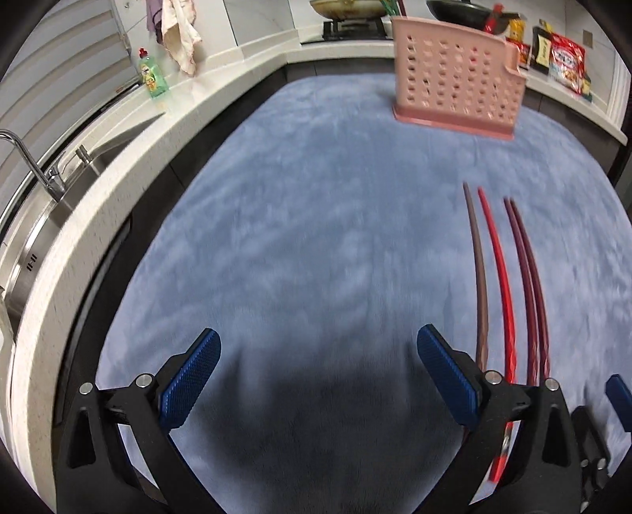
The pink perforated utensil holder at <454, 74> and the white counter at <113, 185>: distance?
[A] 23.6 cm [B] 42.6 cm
[B]
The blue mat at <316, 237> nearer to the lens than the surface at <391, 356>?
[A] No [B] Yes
[A]
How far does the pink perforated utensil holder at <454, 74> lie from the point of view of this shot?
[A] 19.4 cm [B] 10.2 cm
[A]
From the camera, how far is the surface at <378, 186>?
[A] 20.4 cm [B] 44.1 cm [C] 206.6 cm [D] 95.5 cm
[A]
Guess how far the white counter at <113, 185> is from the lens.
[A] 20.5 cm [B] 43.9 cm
[A]
